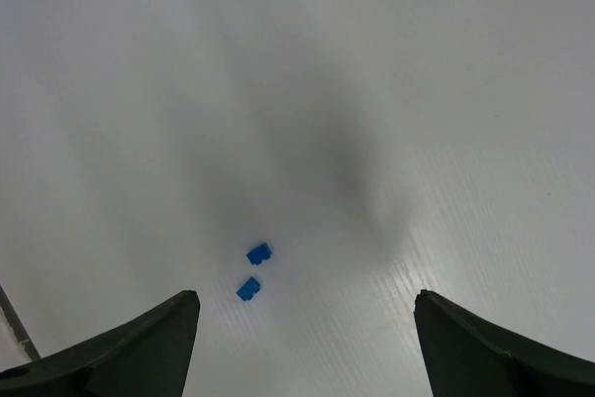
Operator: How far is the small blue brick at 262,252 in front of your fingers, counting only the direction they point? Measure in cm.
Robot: Roughly 10.1 centimetres.
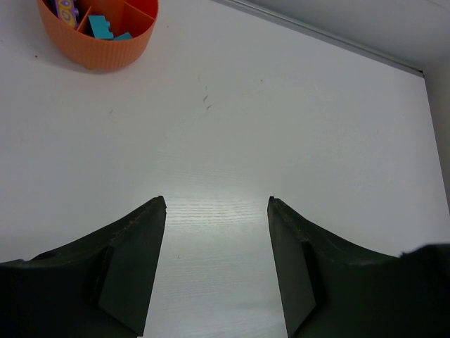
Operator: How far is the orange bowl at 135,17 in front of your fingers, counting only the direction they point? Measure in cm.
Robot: Roughly 32.0 centimetres.
